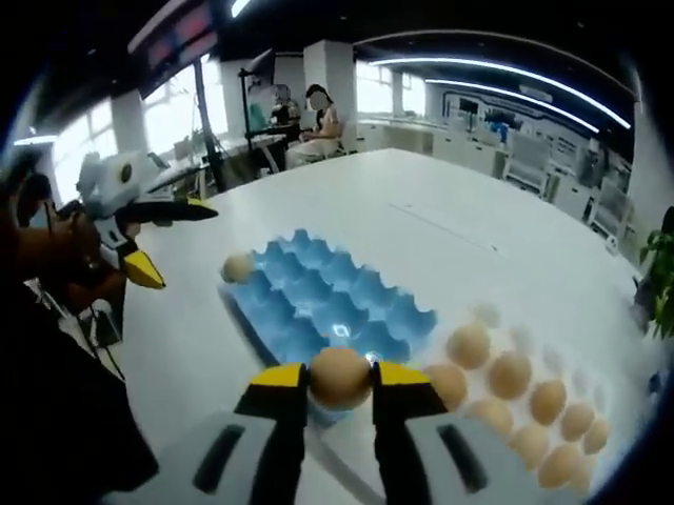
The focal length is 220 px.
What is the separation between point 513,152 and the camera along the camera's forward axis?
1512 mm

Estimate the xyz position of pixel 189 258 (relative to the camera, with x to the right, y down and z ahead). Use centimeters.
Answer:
(-28.1, -0.4, 34.3)

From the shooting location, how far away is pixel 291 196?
0.527 metres

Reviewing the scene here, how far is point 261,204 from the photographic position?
499 mm

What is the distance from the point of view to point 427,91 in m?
4.743

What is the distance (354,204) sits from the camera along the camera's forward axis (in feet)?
1.536

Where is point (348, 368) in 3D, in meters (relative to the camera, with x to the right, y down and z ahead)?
(0.004, 0.056, 0.104)

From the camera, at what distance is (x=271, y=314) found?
0.722ft

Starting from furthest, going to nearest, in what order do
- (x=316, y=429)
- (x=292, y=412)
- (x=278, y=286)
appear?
(x=278, y=286)
(x=316, y=429)
(x=292, y=412)

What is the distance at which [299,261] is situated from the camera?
0.894ft

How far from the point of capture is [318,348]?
0.615 ft

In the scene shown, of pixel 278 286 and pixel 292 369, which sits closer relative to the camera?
pixel 292 369

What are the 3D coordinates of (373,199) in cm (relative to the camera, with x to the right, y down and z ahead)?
(7.7, -14.1, 49.0)

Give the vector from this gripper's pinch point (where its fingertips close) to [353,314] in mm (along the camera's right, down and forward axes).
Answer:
(2, -2, 87)

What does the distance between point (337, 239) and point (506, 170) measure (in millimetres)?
2354

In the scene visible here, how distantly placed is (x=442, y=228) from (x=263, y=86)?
172.2 cm

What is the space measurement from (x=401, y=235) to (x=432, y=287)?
0.127 metres

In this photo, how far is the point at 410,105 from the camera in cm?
492.7

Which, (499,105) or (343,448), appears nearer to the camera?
(343,448)

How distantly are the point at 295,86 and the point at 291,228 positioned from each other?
4767mm

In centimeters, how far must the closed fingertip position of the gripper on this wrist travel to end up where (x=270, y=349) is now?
8.8

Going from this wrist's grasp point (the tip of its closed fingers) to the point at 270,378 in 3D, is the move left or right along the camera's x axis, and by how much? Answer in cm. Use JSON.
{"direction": "left", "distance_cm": 4.2}

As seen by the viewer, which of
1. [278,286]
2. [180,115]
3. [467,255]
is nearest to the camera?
[278,286]

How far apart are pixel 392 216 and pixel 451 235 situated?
0.122 meters

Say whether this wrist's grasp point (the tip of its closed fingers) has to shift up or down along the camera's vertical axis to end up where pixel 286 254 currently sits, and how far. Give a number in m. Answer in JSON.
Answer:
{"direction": "up", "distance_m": 0.064}

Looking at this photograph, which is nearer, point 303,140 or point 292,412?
point 292,412

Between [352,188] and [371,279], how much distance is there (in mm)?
365
